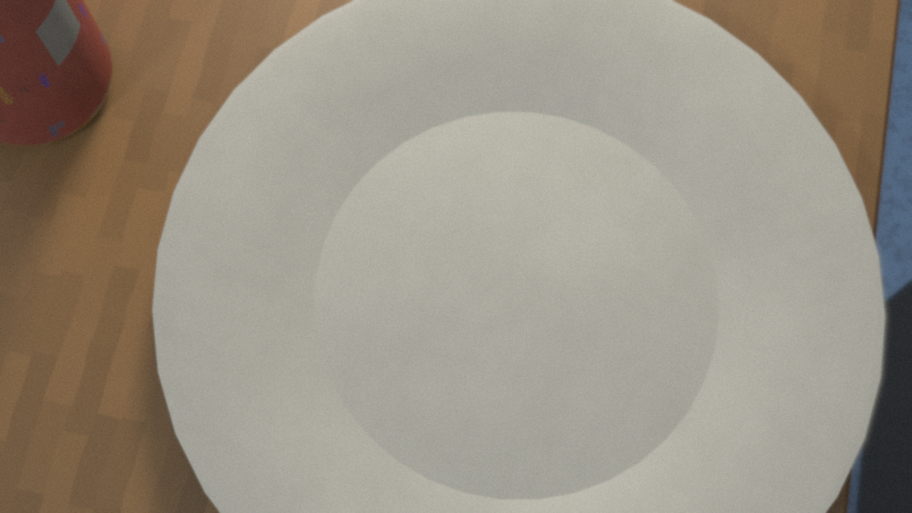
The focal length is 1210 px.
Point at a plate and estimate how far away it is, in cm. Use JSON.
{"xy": [518, 271], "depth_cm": 39.0}
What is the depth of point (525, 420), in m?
0.375
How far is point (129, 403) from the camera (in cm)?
38.0
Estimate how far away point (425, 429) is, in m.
0.374
